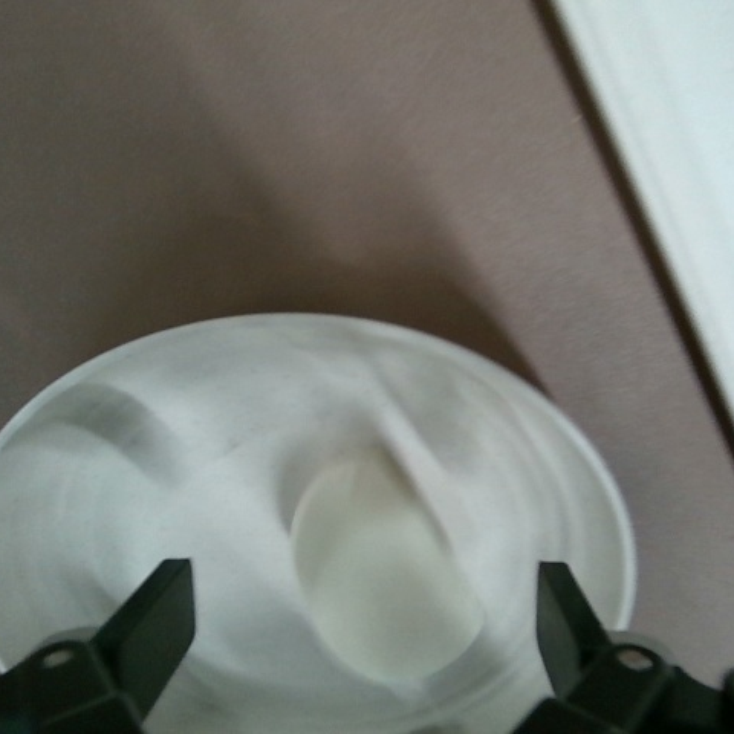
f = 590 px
Input: The pale bun, length end to end?
Output: around 2.6 inches
Input: Jaw opening for the pale bun?
Output: around 1.8 inches
Input: how far away is the plate from the camera in this shot
Output: around 6.7 inches
